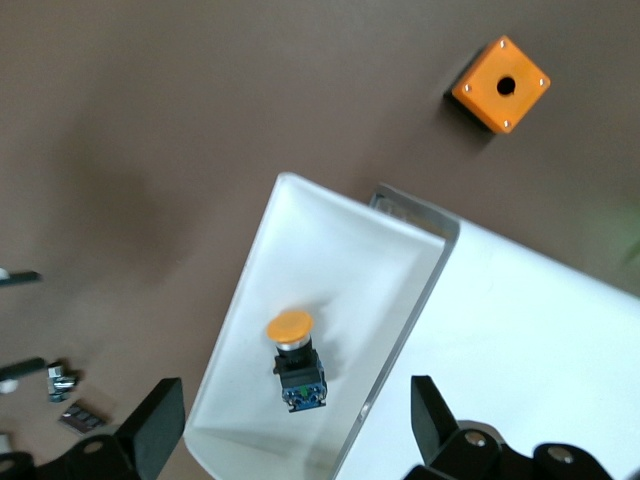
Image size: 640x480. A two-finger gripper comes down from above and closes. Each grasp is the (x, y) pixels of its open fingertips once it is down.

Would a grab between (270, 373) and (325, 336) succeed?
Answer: Yes

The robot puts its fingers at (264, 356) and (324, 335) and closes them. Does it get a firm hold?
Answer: Yes

